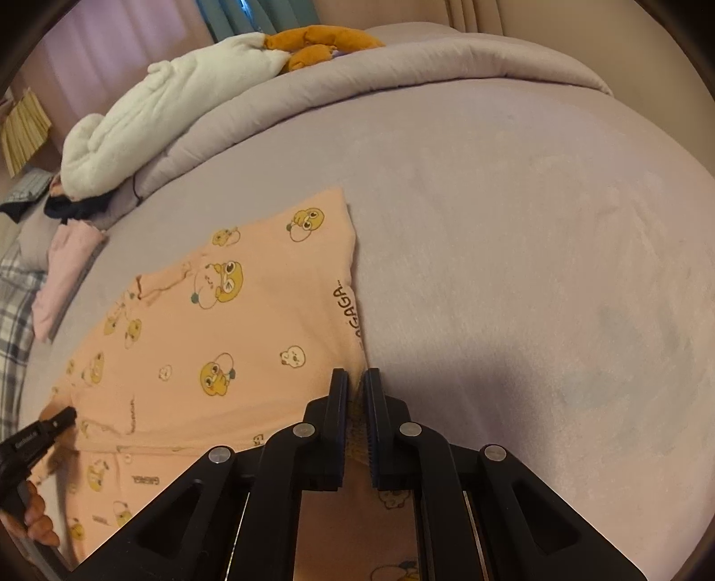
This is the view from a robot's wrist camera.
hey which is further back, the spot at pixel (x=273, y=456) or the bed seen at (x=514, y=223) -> the bed seen at (x=514, y=223)
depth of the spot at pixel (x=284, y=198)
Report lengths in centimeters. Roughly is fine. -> 23 centimeters
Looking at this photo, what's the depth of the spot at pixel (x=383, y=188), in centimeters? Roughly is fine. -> 20 centimeters
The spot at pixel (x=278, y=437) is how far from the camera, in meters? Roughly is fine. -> 0.07 meters
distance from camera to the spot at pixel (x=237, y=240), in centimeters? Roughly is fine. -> 19 centimeters
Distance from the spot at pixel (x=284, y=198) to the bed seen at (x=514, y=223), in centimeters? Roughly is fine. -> 19 centimeters
